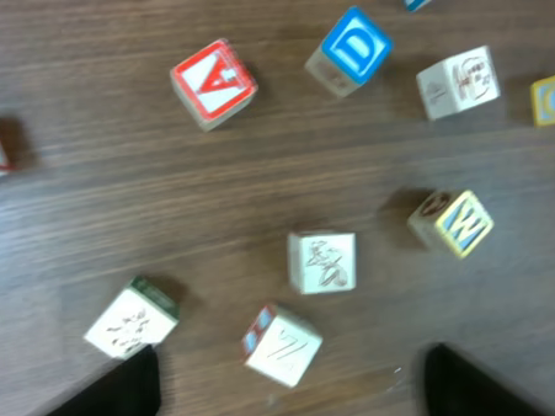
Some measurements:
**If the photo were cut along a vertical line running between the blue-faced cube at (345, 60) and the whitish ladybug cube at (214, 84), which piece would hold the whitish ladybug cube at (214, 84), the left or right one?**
Left

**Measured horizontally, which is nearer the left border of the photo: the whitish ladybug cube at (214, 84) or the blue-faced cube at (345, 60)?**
The whitish ladybug cube

